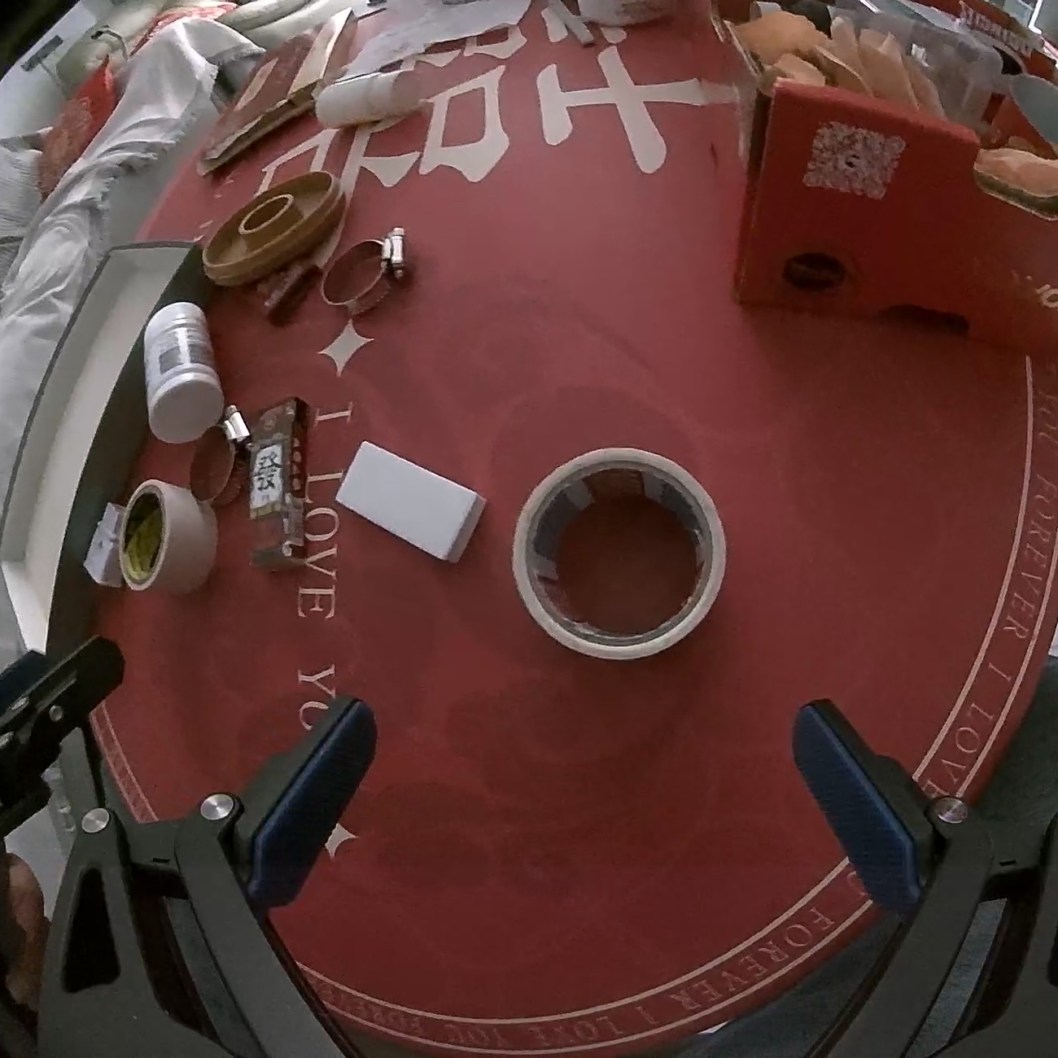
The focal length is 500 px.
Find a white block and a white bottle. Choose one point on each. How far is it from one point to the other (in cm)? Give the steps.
White block: at (402, 497), depth ≈ 15.5 cm
White bottle: at (185, 395), depth ≈ 16.1 cm
Offset across the image ≈ 12.6 cm
Depth offset = 16.1 - 15.5 = 0.6 cm
Distance = √(offset across the image² + depth offset²) = √(12.6² + 0.6²) = 12.6 cm
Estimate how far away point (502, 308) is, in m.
0.170
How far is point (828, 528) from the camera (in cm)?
14.3
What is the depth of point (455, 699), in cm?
15.5
